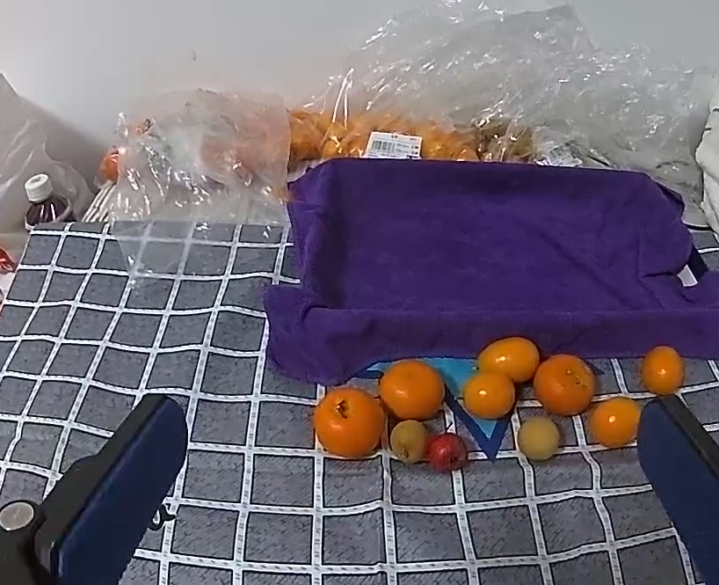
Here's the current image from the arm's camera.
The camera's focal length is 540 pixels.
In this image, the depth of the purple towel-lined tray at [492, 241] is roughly 468 mm.
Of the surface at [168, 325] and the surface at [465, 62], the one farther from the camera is the surface at [465, 62].
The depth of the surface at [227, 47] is 581 mm.
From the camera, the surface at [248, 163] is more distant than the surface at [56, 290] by 76 mm.
